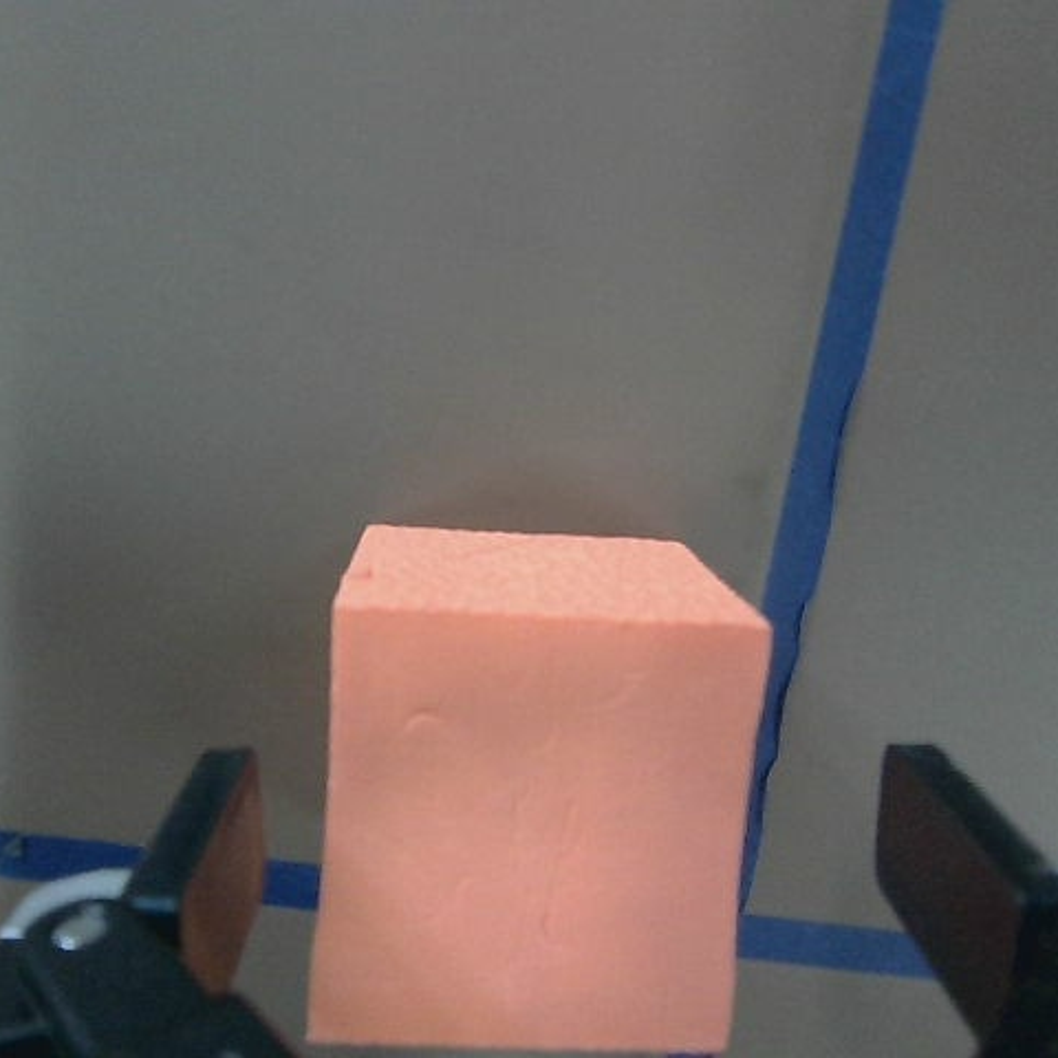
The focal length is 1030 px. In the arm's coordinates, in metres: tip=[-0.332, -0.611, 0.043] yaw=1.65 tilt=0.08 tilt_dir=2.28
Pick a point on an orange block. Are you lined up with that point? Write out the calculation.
Orange block: pixel (549, 695)
Spot straight below the gripper: (566, 775)
Gap right in the image ≈ -0.004 m
Gap up in the image ≈ 0.019 m
Image right, in the arm's axes = (cos(yaw), sin(yaw)) = (cos(1.65), sin(1.65)) = (-0.079, 0.997)
Image up, in the arm's axes = (-sin(yaw), cos(yaw)) = (-0.997, -0.079)
Move = gap right × image right + gap up × image up = -0.004 × (-0.079, 0.997) + 0.019 × (-0.997, -0.079) = (-0.019, -0.005) m
New position = tip + move = (-0.332, -0.611) + (-0.019, -0.005) = (-0.351, -0.616) m
Length of the move = √((-0.019)² + (-0.005)²) = 0.01965 m
Lined up (within 0.02 m)? 0.01965 < 0.02, so yes
